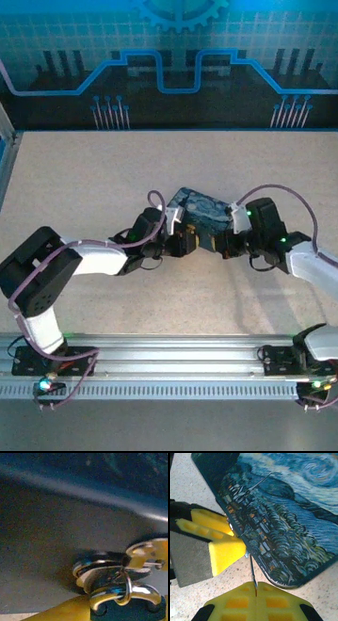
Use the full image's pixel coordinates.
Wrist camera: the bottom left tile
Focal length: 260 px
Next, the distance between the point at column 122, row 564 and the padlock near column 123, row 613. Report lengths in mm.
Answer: 21 millimetres
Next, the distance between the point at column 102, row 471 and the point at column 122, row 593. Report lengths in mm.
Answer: 40 millimetres
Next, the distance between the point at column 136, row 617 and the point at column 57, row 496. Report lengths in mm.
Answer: 53 millimetres
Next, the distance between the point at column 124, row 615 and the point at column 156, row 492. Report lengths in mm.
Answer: 44 millimetres
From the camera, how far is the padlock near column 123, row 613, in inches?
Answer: 3.2 inches
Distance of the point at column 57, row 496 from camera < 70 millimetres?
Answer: yep
